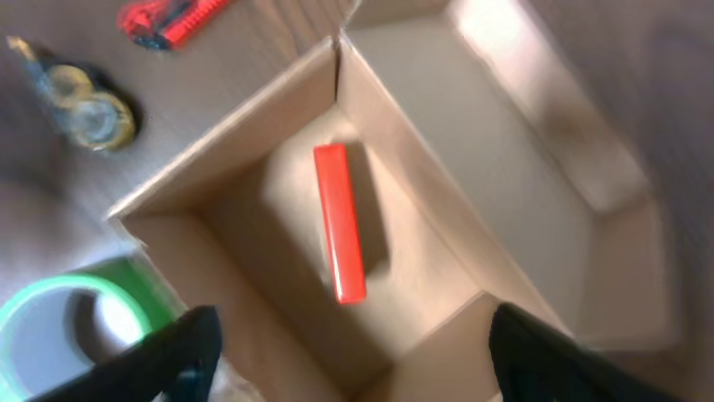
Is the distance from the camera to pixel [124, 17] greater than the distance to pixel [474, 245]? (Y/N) Y
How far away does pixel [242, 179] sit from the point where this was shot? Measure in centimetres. Around 26.3 cm
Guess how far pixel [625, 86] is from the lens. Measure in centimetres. Around 27.8 cm
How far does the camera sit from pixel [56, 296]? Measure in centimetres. Around 23.8 cm
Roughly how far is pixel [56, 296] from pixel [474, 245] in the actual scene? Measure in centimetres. Around 27.2 cm
